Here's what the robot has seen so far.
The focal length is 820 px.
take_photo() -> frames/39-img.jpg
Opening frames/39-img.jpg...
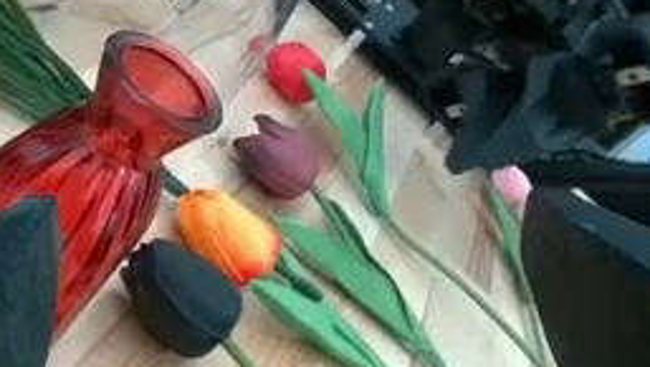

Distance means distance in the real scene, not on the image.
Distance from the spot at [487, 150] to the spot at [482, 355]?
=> 0.117 meters.
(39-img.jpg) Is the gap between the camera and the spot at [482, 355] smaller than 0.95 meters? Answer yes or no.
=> Yes.
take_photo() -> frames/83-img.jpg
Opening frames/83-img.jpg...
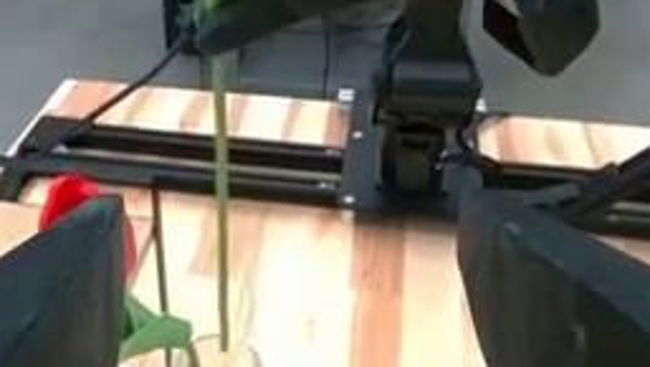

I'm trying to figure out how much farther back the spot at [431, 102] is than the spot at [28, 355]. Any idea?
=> 0.605 meters.
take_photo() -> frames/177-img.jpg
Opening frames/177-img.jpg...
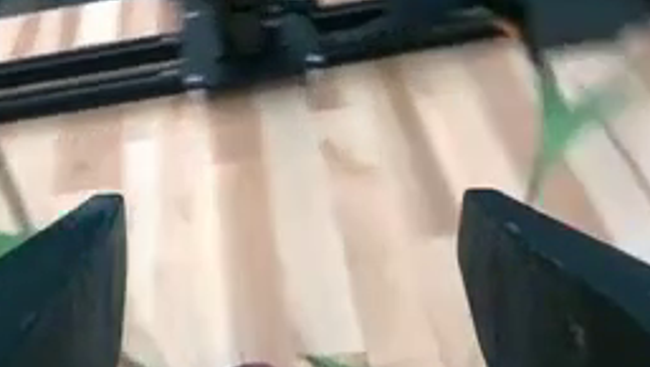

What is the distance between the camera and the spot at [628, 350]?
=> 0.075 meters.
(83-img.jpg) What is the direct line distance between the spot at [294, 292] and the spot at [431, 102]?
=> 0.188 meters.
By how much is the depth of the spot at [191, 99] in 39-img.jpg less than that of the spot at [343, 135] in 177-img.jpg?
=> 0.463 meters.
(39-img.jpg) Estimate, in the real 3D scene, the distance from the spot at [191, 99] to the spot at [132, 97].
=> 0.019 meters.
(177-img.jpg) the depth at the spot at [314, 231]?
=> 0.606 meters.
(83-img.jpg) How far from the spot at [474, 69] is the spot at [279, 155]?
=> 0.222 meters.
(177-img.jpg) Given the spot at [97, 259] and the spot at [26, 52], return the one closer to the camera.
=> The spot at [97, 259].
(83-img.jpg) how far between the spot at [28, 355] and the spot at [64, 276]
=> 0.011 meters.
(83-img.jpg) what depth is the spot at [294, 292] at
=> 0.675 meters.
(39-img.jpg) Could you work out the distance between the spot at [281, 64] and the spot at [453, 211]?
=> 0.176 meters.
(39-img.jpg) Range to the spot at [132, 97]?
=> 0.204 meters.
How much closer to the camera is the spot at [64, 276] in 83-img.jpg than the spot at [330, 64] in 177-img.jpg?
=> 0.669 meters.
